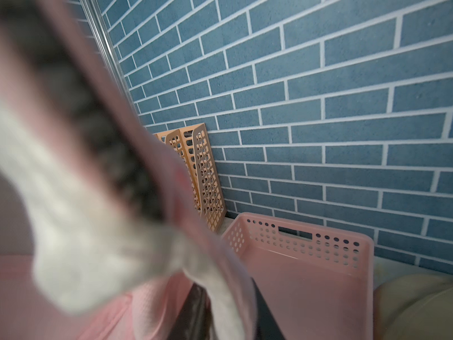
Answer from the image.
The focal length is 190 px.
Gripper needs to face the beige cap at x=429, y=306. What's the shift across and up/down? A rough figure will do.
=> 9 inches to the right; 5 inches down
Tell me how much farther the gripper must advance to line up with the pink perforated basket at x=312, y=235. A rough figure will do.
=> 9 inches
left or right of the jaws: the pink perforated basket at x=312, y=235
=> right
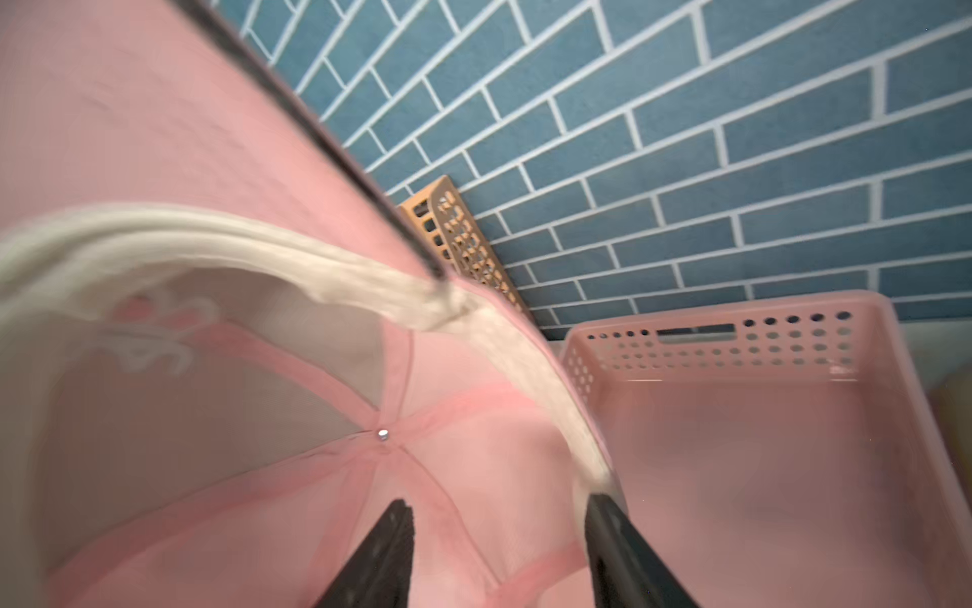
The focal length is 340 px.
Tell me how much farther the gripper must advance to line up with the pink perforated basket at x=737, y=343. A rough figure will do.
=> 9 inches
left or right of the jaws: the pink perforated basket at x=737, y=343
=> right
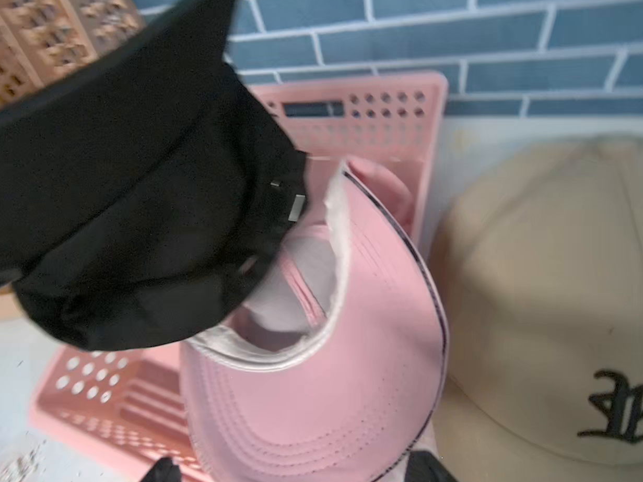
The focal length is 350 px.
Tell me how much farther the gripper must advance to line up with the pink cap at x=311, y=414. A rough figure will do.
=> 3 inches
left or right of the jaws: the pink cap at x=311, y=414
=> right
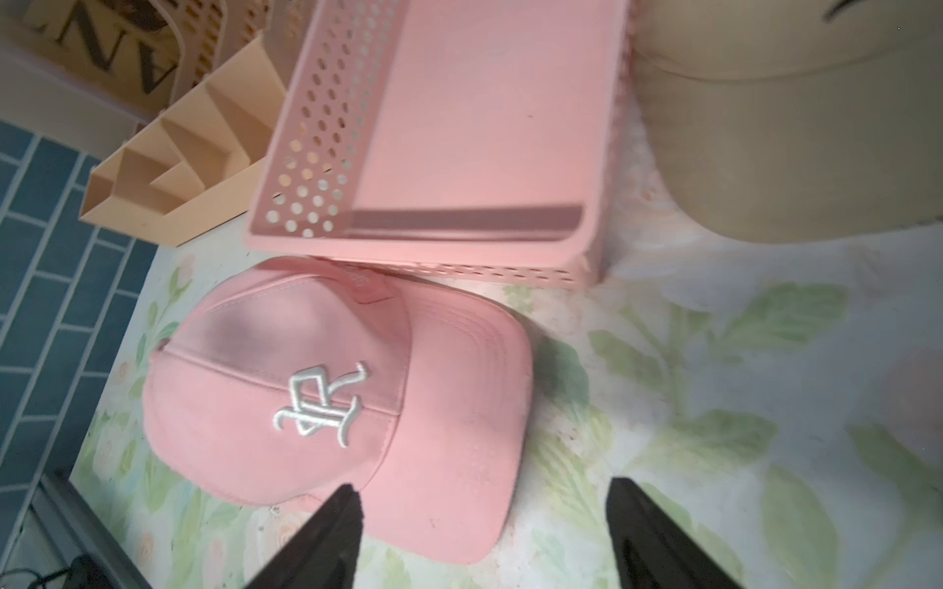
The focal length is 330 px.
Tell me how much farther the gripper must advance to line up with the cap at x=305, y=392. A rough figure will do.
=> 3 inches
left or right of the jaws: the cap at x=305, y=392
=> left
